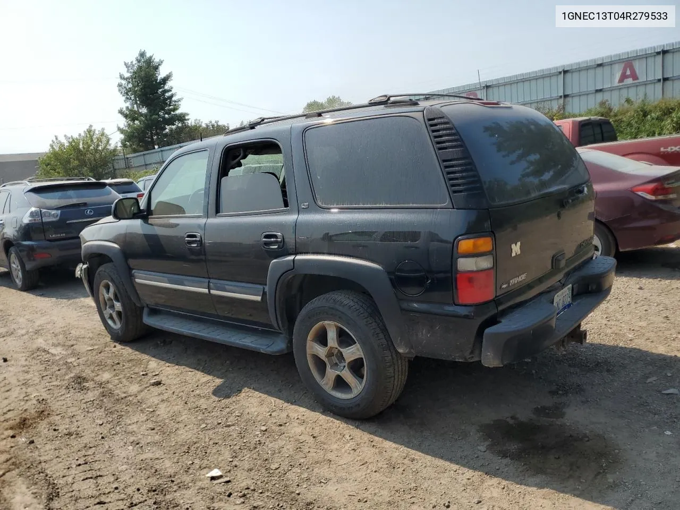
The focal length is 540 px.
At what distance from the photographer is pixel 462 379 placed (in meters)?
4.00

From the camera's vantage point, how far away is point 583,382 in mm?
3775

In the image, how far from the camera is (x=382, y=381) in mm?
3252

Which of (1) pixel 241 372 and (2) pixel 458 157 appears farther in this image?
(1) pixel 241 372

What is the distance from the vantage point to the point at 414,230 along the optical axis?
299 centimetres

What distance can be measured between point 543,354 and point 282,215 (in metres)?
2.34

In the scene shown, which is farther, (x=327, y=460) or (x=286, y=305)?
(x=286, y=305)

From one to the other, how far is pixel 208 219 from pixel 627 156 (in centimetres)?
662

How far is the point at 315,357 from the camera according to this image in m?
3.62

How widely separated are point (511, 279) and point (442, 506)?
1.24 meters

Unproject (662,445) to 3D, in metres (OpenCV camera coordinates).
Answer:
(1.76, 1.04, 2.96)

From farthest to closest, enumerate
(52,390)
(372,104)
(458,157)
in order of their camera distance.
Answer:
(52,390)
(372,104)
(458,157)

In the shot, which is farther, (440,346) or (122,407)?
(122,407)

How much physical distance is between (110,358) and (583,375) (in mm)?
4080

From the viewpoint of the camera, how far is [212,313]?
4.39 meters

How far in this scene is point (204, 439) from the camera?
3.47m

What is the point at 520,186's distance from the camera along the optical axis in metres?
3.11

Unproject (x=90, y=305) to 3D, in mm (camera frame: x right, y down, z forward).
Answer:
(-3335, 677, 7219)

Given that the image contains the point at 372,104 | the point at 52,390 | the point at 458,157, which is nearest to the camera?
the point at 458,157

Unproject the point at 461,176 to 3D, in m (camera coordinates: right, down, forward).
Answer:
(0.65, -0.42, 2.91)

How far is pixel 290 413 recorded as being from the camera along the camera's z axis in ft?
12.2

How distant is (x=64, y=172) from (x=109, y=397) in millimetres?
45841

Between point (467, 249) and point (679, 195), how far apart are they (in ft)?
14.8
